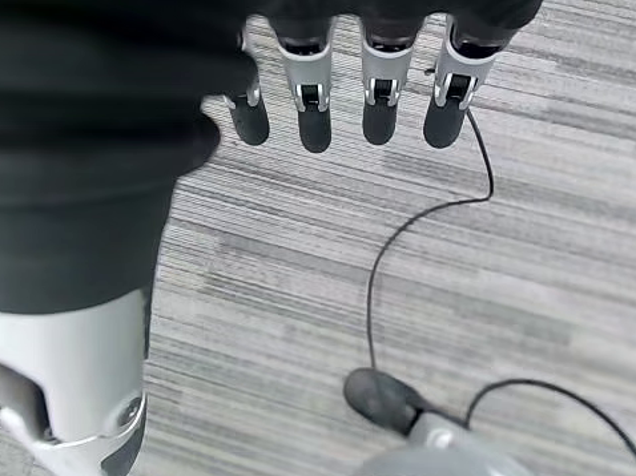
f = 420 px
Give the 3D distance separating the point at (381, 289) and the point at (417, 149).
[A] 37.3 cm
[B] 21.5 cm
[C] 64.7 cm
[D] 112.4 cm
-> [B]
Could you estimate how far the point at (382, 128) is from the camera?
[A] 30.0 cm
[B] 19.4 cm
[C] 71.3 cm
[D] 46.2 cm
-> [B]
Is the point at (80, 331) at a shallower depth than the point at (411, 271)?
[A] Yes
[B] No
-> [A]
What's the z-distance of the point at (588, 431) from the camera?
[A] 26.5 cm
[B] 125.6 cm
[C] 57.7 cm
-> [C]
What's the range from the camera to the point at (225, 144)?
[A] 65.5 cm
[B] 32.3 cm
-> [A]
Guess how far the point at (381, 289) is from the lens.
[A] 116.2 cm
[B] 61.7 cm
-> [B]
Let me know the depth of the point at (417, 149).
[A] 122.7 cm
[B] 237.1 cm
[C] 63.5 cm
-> [C]
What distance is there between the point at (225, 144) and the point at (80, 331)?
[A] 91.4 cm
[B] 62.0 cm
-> [B]
